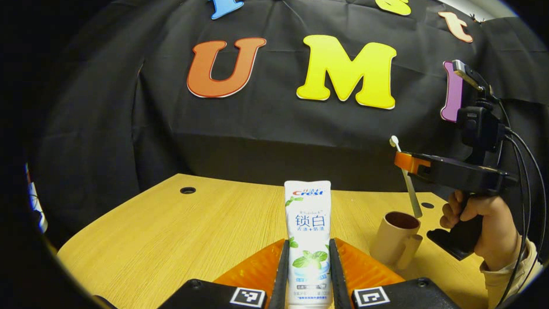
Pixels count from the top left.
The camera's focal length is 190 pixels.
### Identify whichever of the tan cup at 396,239 and the light wood desk at 172,231 lies farther from the camera.
The light wood desk

### How far from the white toothpaste at 308,237 is the tan cup at 396,239? Report lengths in meters.
0.21 m

### Quick one: depth of the white toothpaste at 308,237? Report lengths in meters.
0.12 m

### How far off is the light wood desk at 172,231 from the spot at pixel 259,168? Report lengths in meters.
0.37 m

### How far off is the spot at pixel 244,199 from whoever took this picture? Report lengths in meters.
0.52 m

### Is the spot at pixel 399,208 nearer to the point the photo was taken from than the spot at pixel 213,86? True or false?
True

### Between the spot at pixel 294,298 and the spot at pixel 221,245, which is nearer the lens?
The spot at pixel 294,298

### Seen from the camera, which is farther off, the spot at pixel 254,244 or the spot at pixel 259,168?
The spot at pixel 259,168

